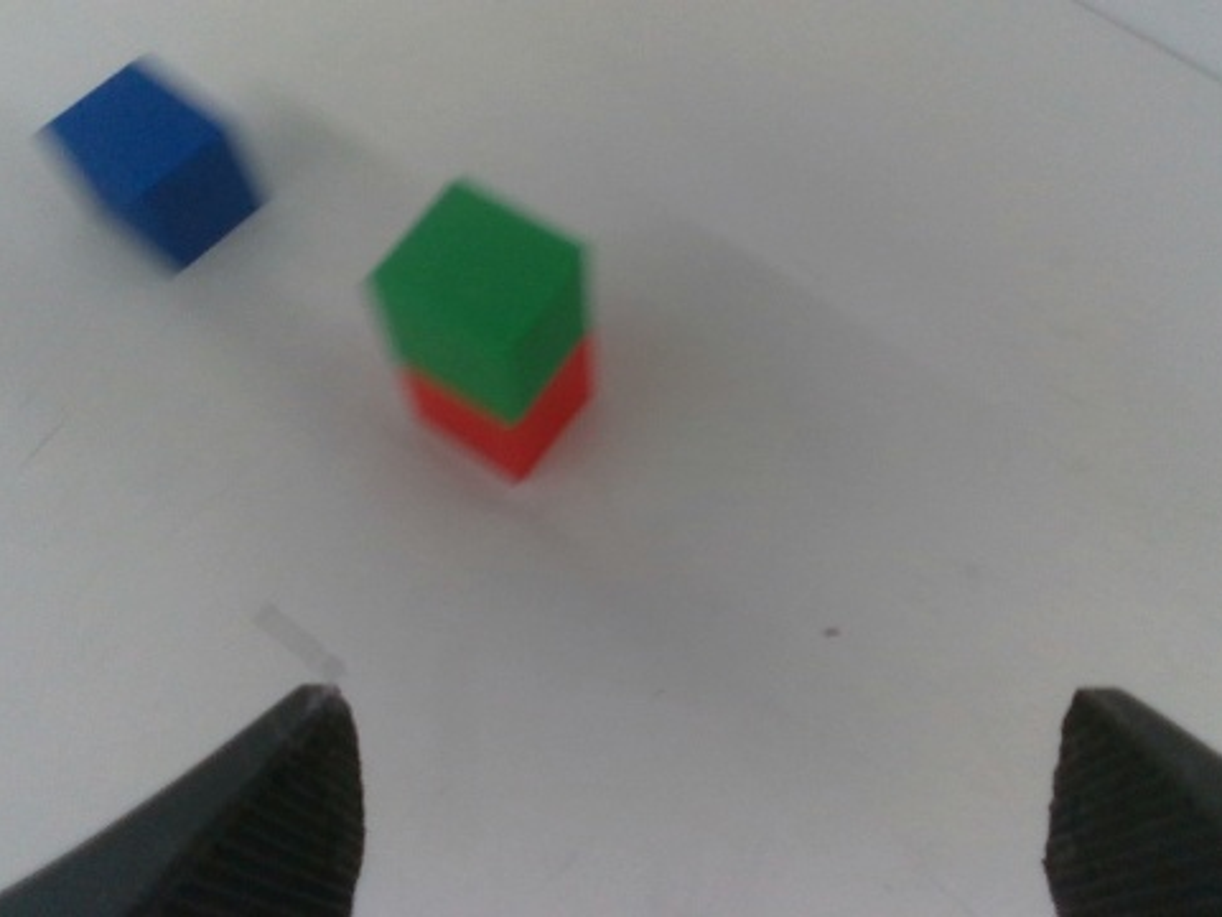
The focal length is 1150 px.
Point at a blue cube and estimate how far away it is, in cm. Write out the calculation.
Location: (151, 161)
Edges: (102, 208), (212, 118)
Size in the image = sqrt((212 - 102)^2 + (208 - 118)^2) = 142 px
Real size ≈ 5.4 cm
Distance = focal length * real size / size in the image = 1150 * 5.4 / 142 = 43.7 cm
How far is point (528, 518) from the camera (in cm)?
43.7
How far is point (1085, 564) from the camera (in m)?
0.439
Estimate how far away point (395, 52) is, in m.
0.529
